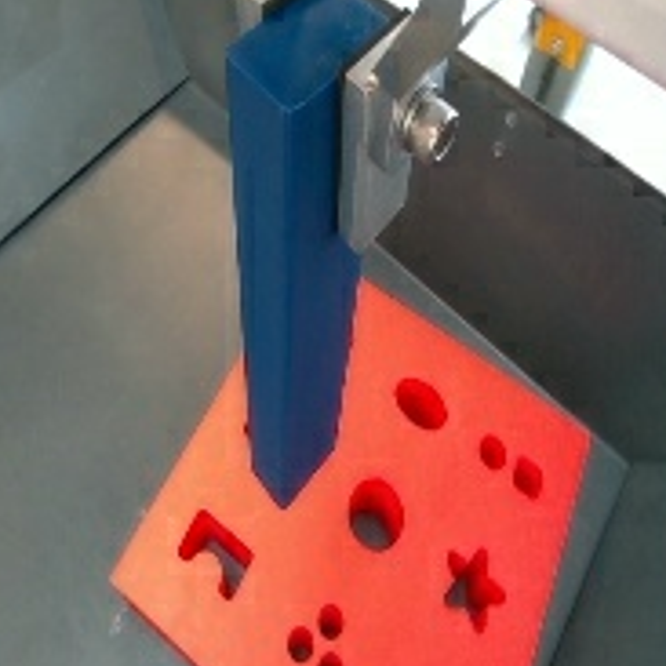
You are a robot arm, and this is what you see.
Q1. Depth reading at pixel 373,569? Use a full sentence.
A1. Seen from the camera, pixel 373,569 lies at a depth of 0.355 metres.

Q2. Pick the nearer of pixel 249,267 and pixel 282,536. Use a full sentence.
A2. Between pixel 282,536 and pixel 249,267, the nearer to the camera turns out to be pixel 249,267.

Q3. Give me the range from the camera to pixel 547,387. Use a full sentence.
A3. Pixel 547,387 appears at a camera distance of 0.473 metres.

Q4. What's the depth to pixel 314,565? Use a full sentence.
A4. Pixel 314,565 sits 0.353 metres from the camera.

Q5. How far from pixel 63,242 is pixel 373,569? Tell me briefly.
A5. Straight-line distance, pixel 373,569 to pixel 63,242: 0.340 metres.

Q6. How far is pixel 249,267 to pixel 282,536? Use a full sentence.
A6. Pixel 249,267 and pixel 282,536 sit about 0.231 metres from each other.

Q7. Estimate depth: pixel 63,242. Use a full sentence.
A7. The estimated depth of pixel 63,242 from the camera is 0.488 metres.

